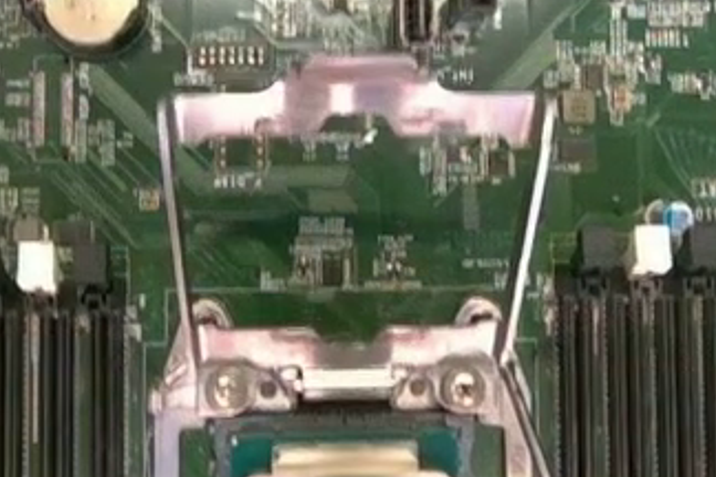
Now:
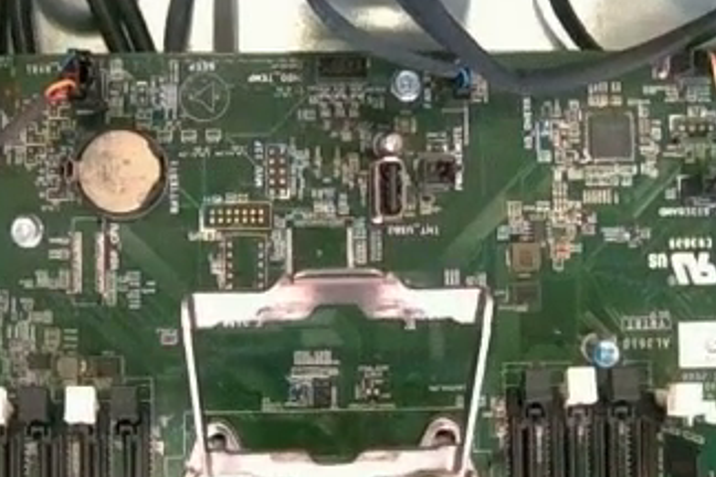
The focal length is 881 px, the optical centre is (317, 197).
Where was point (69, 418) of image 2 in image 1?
[23, 284]
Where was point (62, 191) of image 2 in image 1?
[23, 24]
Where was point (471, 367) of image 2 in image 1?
[518, 231]
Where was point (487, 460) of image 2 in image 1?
[531, 350]
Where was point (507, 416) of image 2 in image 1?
[556, 297]
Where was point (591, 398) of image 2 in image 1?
[663, 265]
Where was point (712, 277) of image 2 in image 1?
out of view
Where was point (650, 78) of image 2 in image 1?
out of view
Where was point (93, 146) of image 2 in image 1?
out of view
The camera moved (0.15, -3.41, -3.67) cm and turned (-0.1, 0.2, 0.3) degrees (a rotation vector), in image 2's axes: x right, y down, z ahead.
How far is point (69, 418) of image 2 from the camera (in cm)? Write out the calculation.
Same point in image 1: (23, 284)
Lens distortion: small
Without the rotation = (23, 284) rotated by (0.1, -0.2, -0.3) degrees = (20, 284)
Shift in y = 284 - 418 = -134 px
Pixels from centre = 284 - 197 = 87 px
Depth = (focal length * move down - pixels from centre * move ahead) / shift = (881 * (-3.41) - 87 * (-3.67)) / (-134) = (-3004.21 - (-319.29)) / (-134) = -2684.92 / (-134) = 20.0 cm
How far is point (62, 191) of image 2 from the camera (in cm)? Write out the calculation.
Same point in image 1: (23, 24)
Lens distortion: small
Without the rotation = (23, 24) rotated by (0.1, -0.2, -0.3) degrees = (19, 24)
Shift in y = 24 - 191 = -167 px
Pixels from centre = 24 - 197 = -173 px
Depth = (focal length * move down - pixels from centre * move ahead) / shift = (881 * (-3.41) - (-173) * (-3.67)) / (-167) = (-3004.21 - 634.91) / (-167) = -3639.12 / (-167) = 21.8 cm
